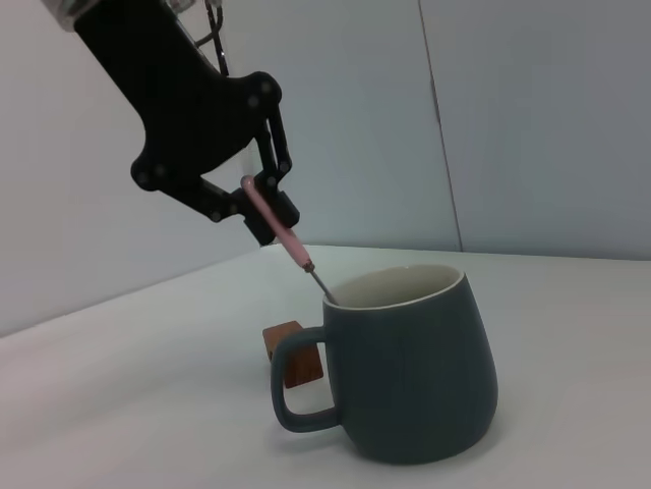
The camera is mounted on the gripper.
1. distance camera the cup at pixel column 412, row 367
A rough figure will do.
The cup at pixel column 412, row 367 sits about 0.31 metres away.
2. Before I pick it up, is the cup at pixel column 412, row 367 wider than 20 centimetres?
No.
